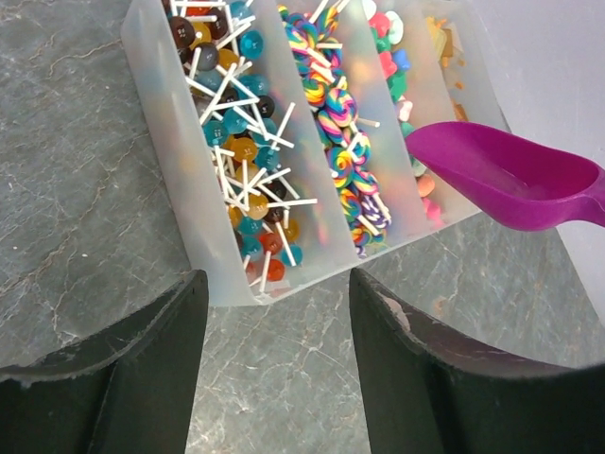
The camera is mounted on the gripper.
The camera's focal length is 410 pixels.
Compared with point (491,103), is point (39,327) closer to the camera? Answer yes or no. Yes.
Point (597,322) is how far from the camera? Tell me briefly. It's 0.540 m away.
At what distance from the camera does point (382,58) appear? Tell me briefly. Point (382,58) sits about 0.304 m away.
